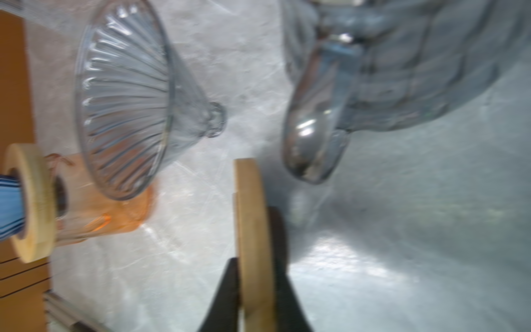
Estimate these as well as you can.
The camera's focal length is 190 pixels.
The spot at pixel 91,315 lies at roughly 13.6 inches from the camera.
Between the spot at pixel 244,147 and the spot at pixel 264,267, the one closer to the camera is the spot at pixel 264,267.
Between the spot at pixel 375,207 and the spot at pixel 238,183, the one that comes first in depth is the spot at pixel 238,183.
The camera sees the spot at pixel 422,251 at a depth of 4.3 inches.
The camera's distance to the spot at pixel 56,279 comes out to 17.3 inches.
